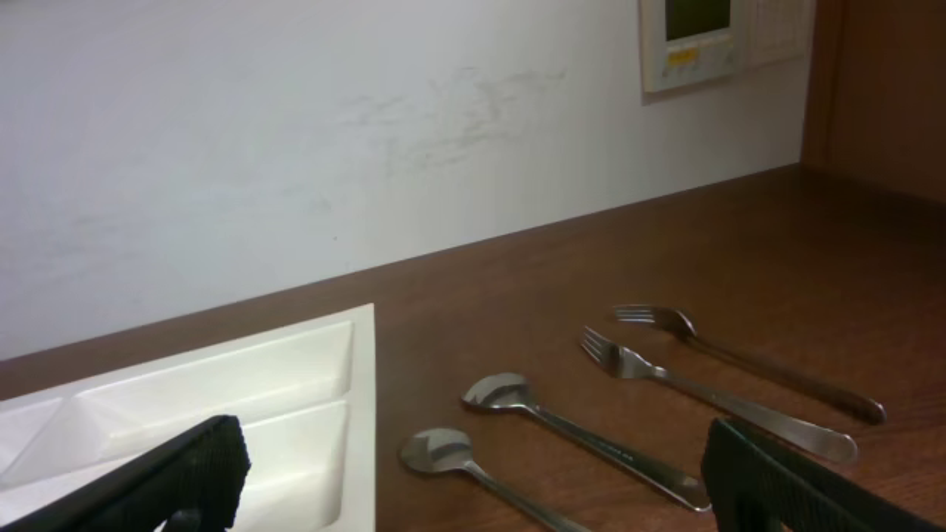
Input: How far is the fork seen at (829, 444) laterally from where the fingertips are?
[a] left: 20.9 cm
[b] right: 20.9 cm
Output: b
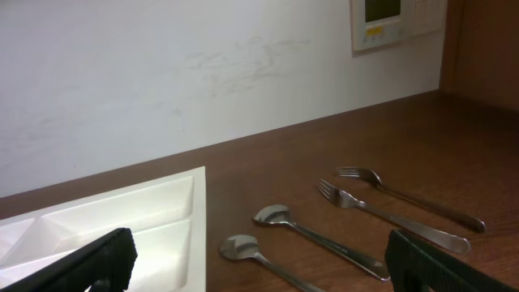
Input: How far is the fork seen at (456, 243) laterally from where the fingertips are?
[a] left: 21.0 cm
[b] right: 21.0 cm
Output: b
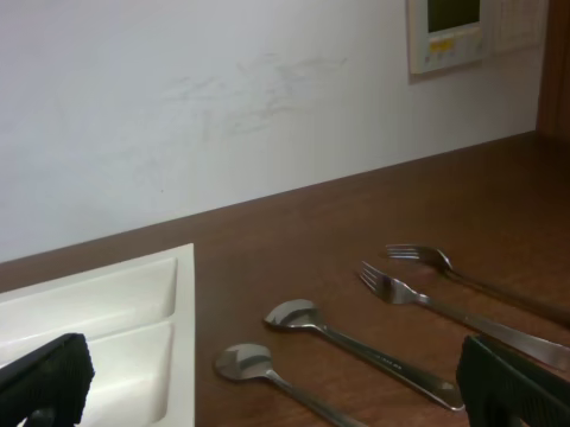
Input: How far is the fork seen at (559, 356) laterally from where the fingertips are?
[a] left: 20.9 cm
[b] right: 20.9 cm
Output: b
